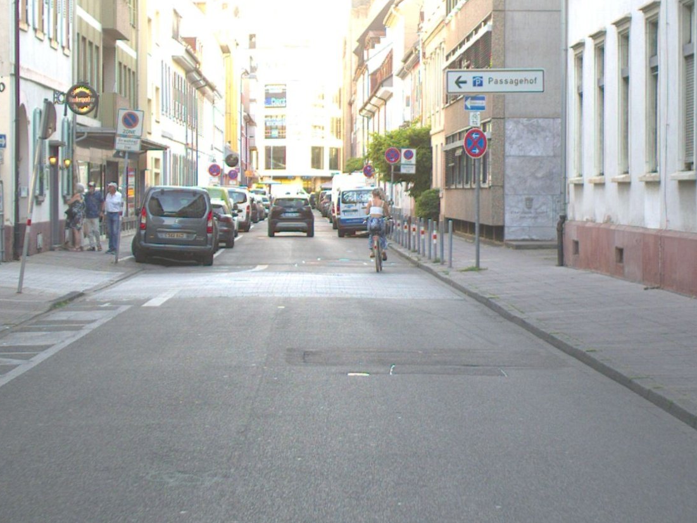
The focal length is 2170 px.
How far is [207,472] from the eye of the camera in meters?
12.1

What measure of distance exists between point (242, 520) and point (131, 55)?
61.3 m

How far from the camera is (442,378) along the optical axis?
19.0 m

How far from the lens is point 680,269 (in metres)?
32.3

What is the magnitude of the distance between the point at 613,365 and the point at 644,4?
16743mm

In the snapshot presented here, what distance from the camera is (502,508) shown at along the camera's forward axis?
11.0 metres

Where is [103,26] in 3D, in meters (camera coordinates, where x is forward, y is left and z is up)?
(60.15, 6.80, 6.48)

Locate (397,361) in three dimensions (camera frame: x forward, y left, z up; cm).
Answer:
(2089, -48, -95)

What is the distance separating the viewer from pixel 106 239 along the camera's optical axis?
180ft

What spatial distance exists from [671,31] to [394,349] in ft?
44.0

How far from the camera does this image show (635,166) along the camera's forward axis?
123 feet

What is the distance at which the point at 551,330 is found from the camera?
25508mm

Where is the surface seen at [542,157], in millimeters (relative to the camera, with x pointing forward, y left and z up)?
(61895, -5549, 2963)

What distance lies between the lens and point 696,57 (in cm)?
3138

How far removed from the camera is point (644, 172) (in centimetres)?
3711

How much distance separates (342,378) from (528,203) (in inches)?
1714

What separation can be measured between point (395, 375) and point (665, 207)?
1576cm

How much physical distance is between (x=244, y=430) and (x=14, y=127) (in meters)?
31.9
